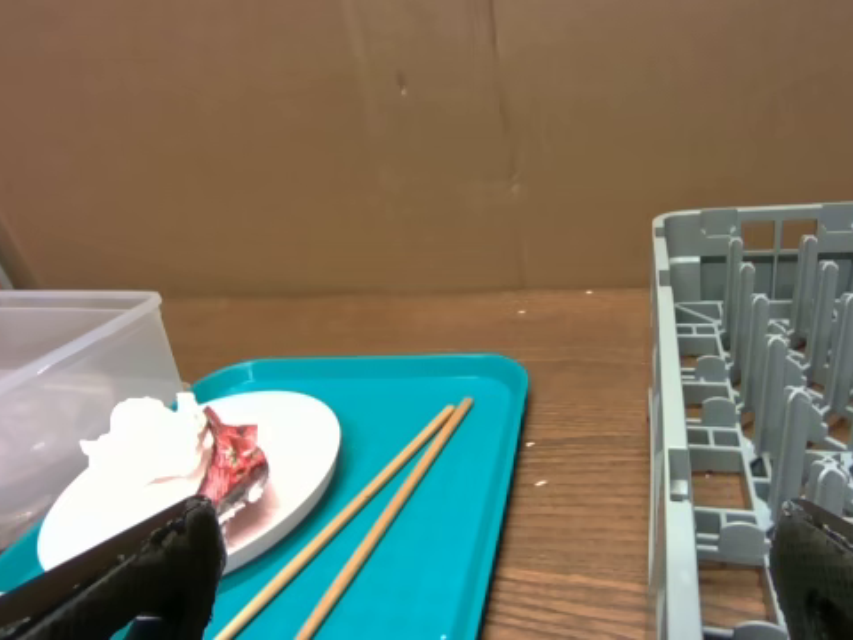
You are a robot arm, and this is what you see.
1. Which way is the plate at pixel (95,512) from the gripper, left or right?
Left
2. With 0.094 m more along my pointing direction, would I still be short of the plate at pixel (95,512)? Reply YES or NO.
YES
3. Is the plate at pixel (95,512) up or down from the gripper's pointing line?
Down
